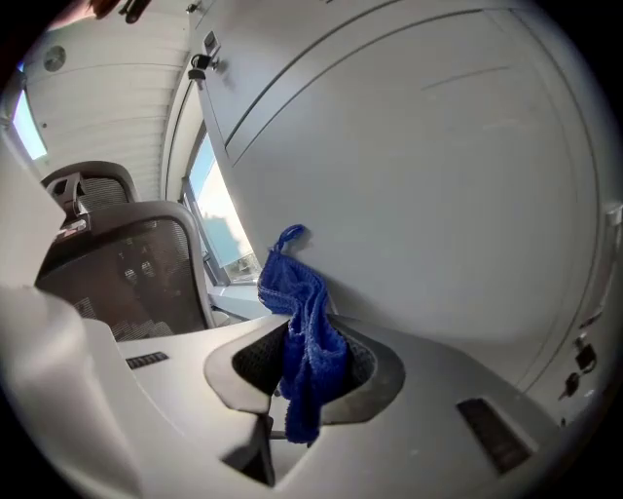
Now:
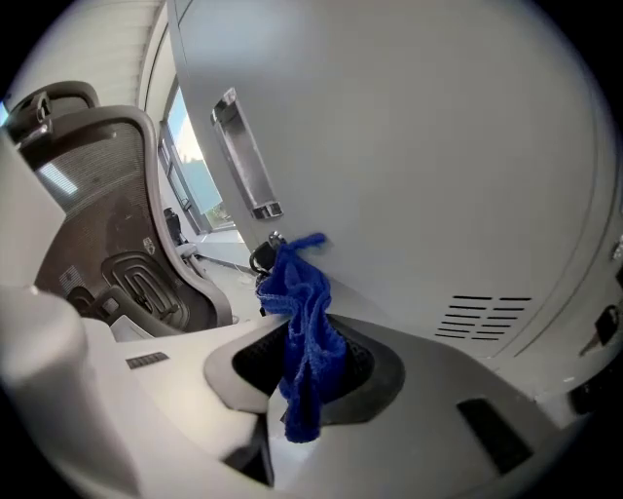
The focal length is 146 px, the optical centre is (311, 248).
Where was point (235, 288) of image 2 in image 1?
hidden
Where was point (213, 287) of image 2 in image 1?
hidden
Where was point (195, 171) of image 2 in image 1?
[216, 227]
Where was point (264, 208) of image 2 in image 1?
hidden
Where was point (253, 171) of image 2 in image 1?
hidden
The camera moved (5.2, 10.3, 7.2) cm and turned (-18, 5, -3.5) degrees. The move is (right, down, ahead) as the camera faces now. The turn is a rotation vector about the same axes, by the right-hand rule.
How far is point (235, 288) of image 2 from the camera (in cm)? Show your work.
Same point in image 1: hidden, so can't triangulate
Depth by eye ≈ 161.8 cm
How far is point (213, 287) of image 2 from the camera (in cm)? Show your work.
Same point in image 1: hidden, so can't triangulate
Depth by eye ≈ 39.5 cm
